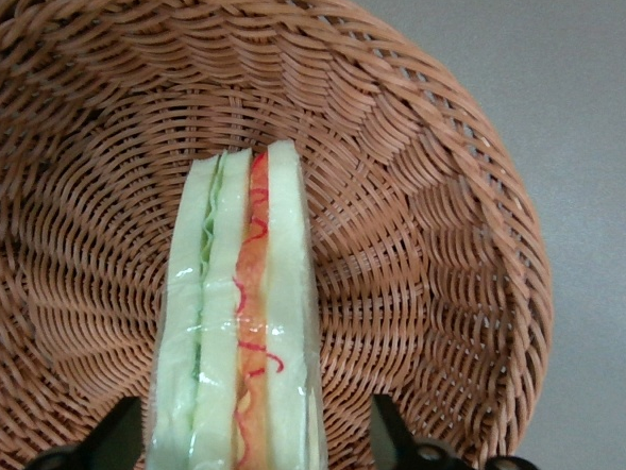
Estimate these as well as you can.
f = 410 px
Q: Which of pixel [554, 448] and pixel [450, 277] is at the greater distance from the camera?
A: pixel [554, 448]
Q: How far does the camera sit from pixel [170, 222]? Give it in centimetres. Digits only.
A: 20.4
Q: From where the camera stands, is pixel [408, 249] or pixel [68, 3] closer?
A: pixel [68, 3]
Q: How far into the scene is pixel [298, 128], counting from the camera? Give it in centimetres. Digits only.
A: 18.7
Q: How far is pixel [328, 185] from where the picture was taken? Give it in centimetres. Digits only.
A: 19.1
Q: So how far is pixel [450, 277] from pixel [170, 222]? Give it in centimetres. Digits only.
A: 13.7
